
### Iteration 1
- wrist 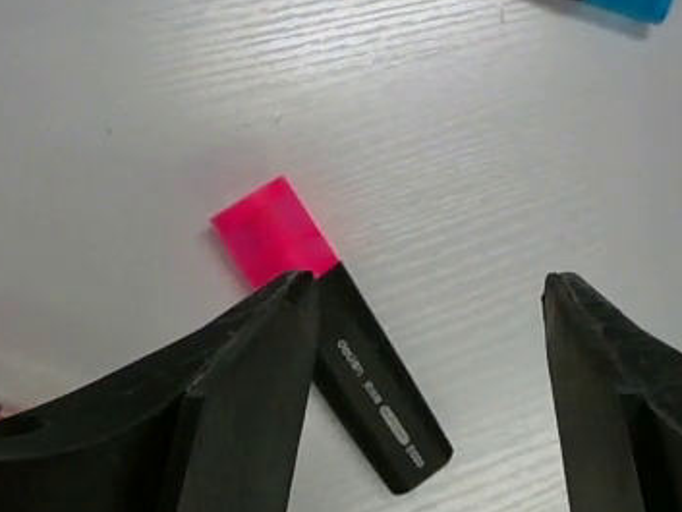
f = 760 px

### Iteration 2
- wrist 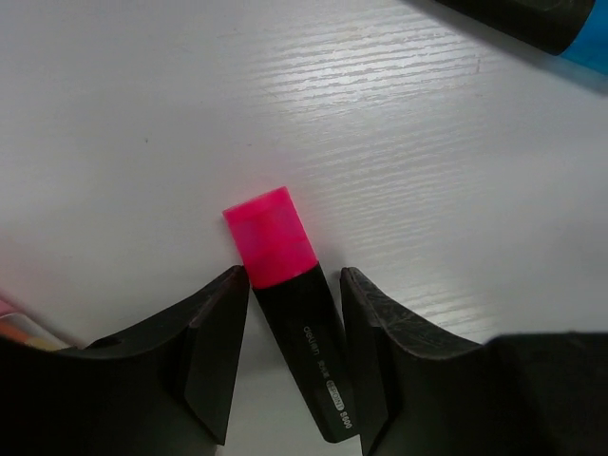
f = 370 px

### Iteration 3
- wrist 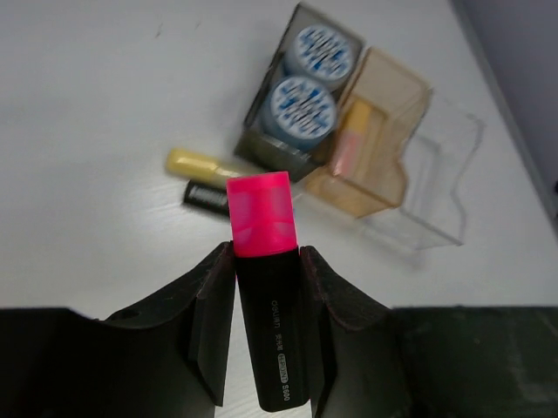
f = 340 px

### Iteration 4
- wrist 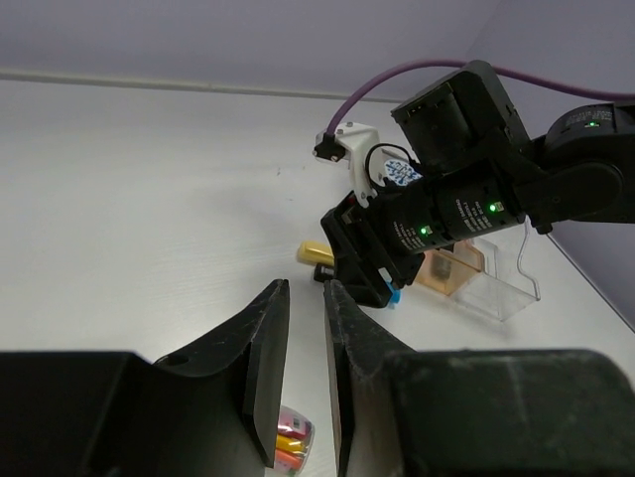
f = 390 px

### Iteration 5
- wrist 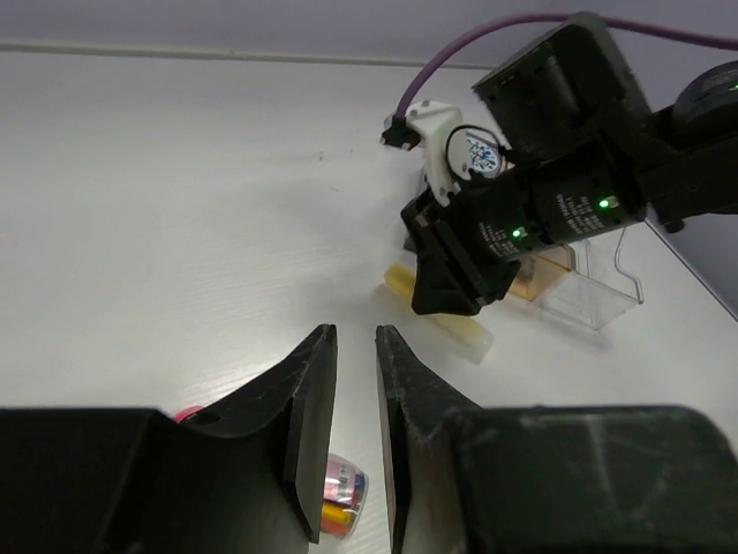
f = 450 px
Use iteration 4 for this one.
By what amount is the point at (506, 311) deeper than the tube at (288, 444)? 20.6 centimetres farther.
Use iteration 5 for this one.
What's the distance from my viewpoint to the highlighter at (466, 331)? About 43.1 centimetres.
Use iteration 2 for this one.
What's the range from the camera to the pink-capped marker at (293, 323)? About 14.2 centimetres.
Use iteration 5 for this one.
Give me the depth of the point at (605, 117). The point at (605, 117) sits about 22.4 centimetres away.
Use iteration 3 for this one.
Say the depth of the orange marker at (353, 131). Maybe 37.6 centimetres.
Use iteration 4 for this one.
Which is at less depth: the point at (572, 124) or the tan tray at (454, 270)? That would be the point at (572, 124).
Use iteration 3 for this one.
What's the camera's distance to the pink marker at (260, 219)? 13.5 centimetres or so.
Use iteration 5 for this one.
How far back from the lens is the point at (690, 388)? Maybe 48.2 centimetres.
